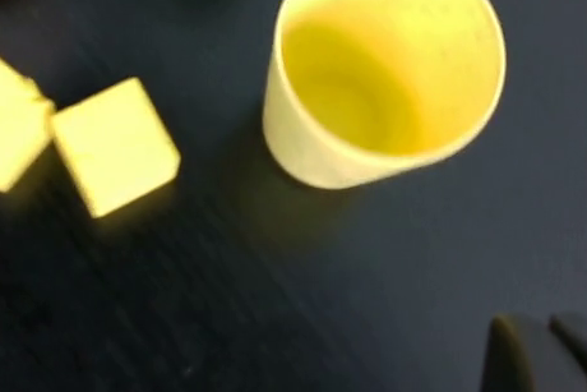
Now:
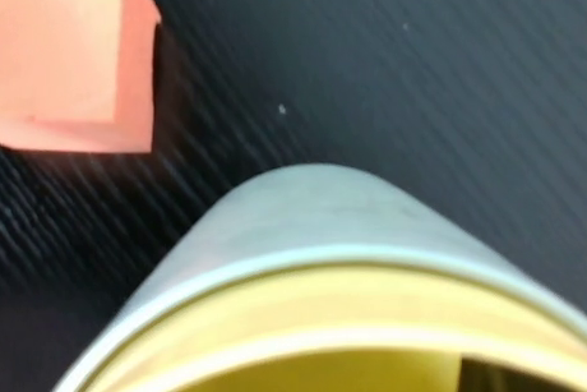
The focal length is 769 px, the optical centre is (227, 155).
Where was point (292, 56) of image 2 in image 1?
out of view
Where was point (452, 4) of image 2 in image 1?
out of view
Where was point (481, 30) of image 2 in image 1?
out of view
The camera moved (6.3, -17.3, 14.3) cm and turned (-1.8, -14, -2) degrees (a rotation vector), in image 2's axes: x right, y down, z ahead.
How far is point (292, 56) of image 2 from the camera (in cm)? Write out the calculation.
Match in image 1: out of view, so can't triangulate
Depth ≈ 20.7 cm
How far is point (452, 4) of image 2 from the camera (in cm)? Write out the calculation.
Match in image 1: out of view, so can't triangulate
Depth ≈ 20.5 cm
